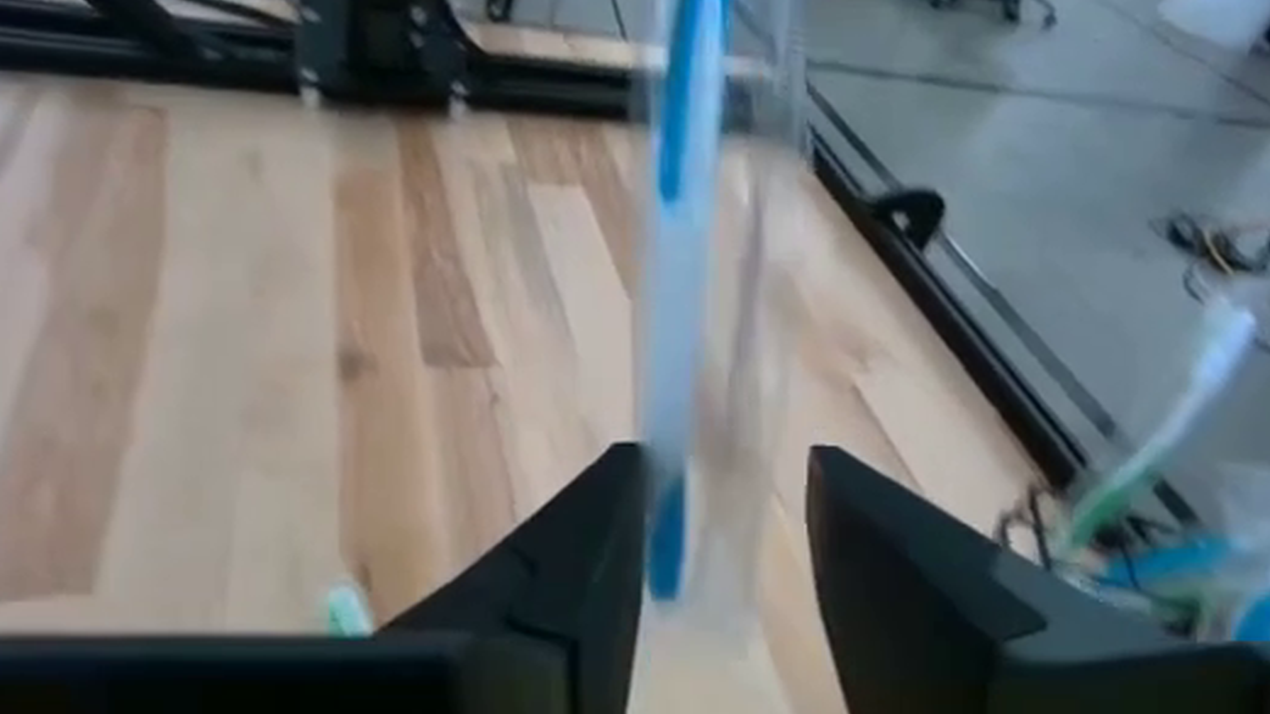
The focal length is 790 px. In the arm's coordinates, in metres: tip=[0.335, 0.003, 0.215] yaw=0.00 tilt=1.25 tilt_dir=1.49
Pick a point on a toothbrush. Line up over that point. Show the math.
Toothbrush: pixel (703, 6)
Going straight down, the gripper lands: below the picture
Gap right in the picture ~ -0.016 m
Gap up in the picture ~ 0.029 m
Picture right, in the arm's axes = (cos(yaw), sin(yaw)) = (cos(0.00), sin(0.00)) = (1.000, 0.000)
Picture up, in the arm's axes = (-sin(yaw), cos(yaw)) = (0.000, 1.000)
Move = gap right * picture right + gap up * picture up = -0.016 * (1.000, 0.000) + 0.029 * (0.000, 1.000) = (-0.016, 0.029) m
New position = tip + move = (0.335, 0.003) + (-0.016, 0.029) = (0.319, 0.032) m
Length of the move = sqrt((-0.016)**2 + 0.029**2) = 0.033 m
Lined up already (within 0.02 m)? 0.033 >= 0.02, so no
